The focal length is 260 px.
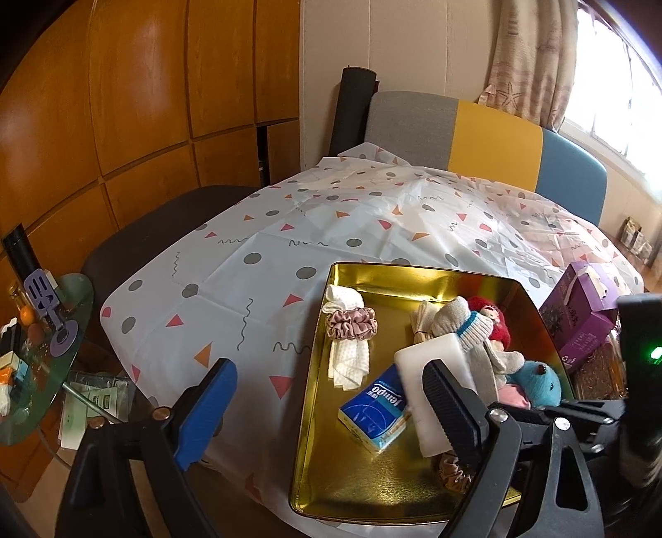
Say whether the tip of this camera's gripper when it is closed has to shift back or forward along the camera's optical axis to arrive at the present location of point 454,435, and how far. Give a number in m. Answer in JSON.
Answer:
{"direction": "back", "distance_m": 0.055}

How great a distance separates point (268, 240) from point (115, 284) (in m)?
0.33

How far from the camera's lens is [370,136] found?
3.140 feet

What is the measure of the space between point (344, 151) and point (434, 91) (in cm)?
57.8

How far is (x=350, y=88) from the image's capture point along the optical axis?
929mm

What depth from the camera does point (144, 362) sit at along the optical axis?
25.9 centimetres

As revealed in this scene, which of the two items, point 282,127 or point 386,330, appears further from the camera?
point 282,127

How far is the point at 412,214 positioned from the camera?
50.7cm

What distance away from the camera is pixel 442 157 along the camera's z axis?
84.6 centimetres

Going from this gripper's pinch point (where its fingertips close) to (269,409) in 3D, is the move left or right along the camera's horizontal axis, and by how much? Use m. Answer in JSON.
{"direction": "left", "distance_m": 0.058}

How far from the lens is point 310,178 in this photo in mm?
776

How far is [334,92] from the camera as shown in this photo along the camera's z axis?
1.10m

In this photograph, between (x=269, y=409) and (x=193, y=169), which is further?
(x=193, y=169)

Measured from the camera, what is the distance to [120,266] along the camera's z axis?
420mm

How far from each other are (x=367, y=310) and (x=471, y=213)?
456 mm

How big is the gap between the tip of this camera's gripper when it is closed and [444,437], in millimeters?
129

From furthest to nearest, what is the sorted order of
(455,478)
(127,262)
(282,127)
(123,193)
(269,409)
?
(282,127) > (123,193) > (127,262) > (269,409) > (455,478)

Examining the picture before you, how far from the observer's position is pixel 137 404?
477 millimetres

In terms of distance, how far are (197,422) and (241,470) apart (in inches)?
6.36

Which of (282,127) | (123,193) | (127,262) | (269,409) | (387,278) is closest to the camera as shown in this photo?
(269,409)

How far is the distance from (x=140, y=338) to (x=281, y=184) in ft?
2.01

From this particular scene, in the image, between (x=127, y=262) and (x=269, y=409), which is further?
(x=127, y=262)

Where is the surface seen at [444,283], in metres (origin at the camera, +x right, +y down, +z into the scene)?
(0.158, -0.008, 0.322)

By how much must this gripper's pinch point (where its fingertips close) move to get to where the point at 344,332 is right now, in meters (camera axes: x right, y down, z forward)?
(0.016, 0.009, 0.125)

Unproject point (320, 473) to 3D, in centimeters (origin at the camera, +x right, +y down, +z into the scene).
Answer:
(-0.7, 15.8, 17.7)

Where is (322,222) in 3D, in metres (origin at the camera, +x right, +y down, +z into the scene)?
(-0.013, -0.132, 0.496)

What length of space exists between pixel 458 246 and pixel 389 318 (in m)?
0.24
